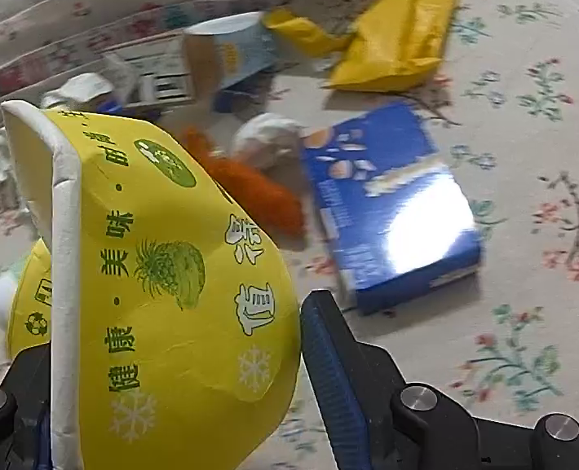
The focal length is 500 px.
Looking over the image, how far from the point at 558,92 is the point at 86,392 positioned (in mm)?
276

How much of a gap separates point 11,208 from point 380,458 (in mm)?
323

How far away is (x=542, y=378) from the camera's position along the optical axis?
0.586 feet

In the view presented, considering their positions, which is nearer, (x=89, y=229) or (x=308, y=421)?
(x=89, y=229)

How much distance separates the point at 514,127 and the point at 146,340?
22.9cm

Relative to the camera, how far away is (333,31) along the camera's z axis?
0.328 metres

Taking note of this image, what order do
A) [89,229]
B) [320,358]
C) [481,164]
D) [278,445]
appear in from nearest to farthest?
1. [89,229]
2. [320,358]
3. [278,445]
4. [481,164]

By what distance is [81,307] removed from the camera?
0.245 feet

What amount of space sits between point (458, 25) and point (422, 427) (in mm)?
293

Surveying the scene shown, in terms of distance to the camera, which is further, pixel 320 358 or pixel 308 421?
pixel 308 421

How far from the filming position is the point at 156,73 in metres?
0.229

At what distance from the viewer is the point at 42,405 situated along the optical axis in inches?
2.91

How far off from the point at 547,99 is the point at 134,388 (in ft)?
0.851

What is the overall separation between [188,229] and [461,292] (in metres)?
0.146

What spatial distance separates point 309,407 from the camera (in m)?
0.198

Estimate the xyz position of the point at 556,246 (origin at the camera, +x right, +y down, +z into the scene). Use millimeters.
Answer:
(122, 8, 206)

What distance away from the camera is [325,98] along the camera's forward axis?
29.3 cm

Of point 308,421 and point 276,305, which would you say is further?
point 308,421

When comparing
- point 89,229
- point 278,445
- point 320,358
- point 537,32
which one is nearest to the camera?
point 89,229

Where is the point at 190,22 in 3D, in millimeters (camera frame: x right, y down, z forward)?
(-65, -146, 320)

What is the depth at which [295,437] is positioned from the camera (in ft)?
0.632

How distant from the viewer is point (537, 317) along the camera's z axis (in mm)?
193

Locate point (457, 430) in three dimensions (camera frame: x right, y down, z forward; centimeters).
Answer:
(2.8, 3.2, 7.4)
